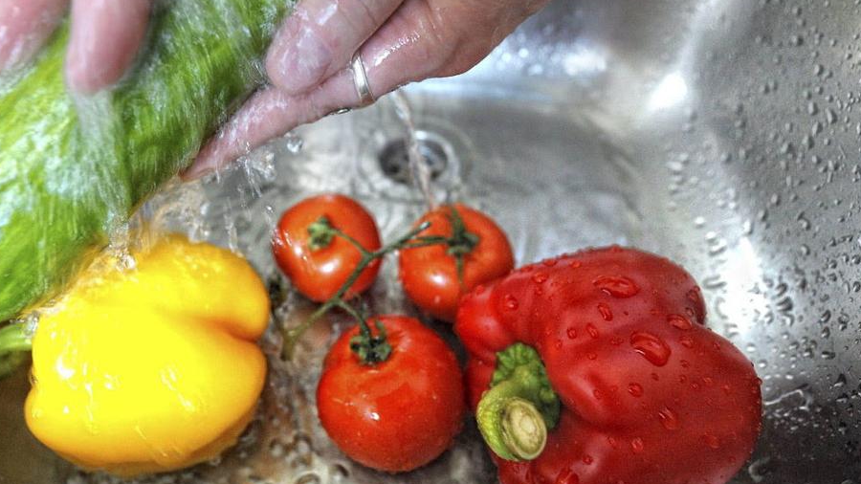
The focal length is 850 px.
Operator: Tell me if the pepper stem at (518, 406) would slide into a 5 cm opening without touching the sides. Yes or no?
Robot: yes
Operator: The wet vegetable at (146, 360) — how wide is it in reality? A rough figure will do. Use a full sentence.
Robot: The real width of the wet vegetable at (146, 360) is roughly 8 cm.
